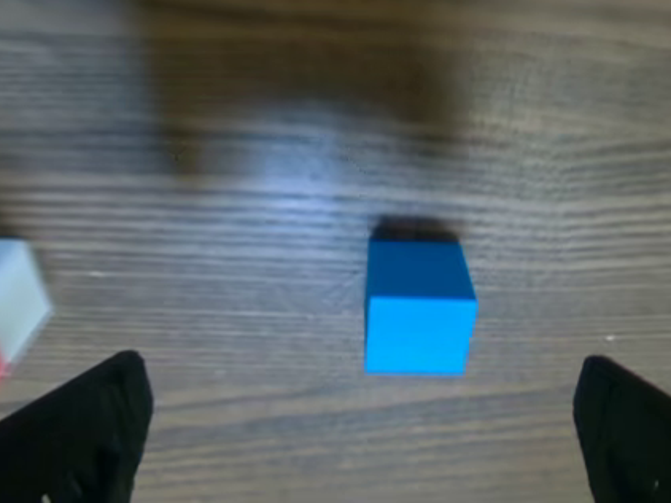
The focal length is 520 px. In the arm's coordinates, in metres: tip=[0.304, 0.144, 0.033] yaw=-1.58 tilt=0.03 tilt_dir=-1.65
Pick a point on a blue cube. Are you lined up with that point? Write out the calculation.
Blue cube: pixel (418, 304)
Going straight down, the gripper lands at: (364, 285)
Error right in the image ≈ 0.012 m
Error up in the image ≈ -0.002 m
Image right, in the arm's axes = (cos(yaw), sin(yaw)) = (cos(-1.58), sin(-1.58)) = (-0.009, -1.000)
Image up, in the arm's axes = (-sin(yaw), cos(yaw)) = (1.000, -0.009)
Move = error right * image right + error up * image up = 0.012 * (-0.009, -1.000) + (-0.002) * (1.000, -0.009) = (-0.002, -0.012) m
Goal = tip + move = (0.304, 0.144) + (-0.002, -0.012) = (0.302, 0.132) m
Distance to move = sqrt((-0.002)^2 + (-0.012)^2) = 0.012 m
Lined up (within 0.02 m)? 0.012 < 0.02, so yes
